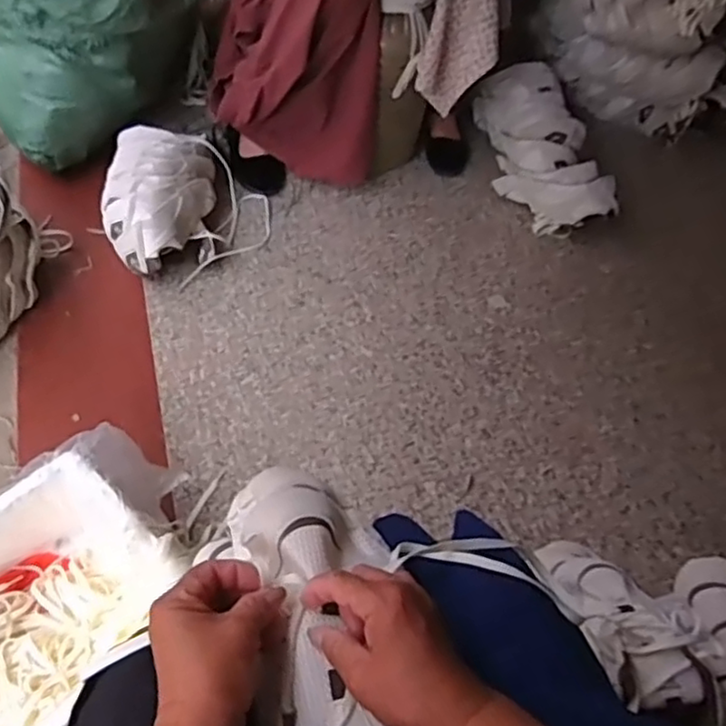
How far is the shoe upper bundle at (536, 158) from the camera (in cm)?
142.1
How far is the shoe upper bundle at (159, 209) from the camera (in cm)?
124.4
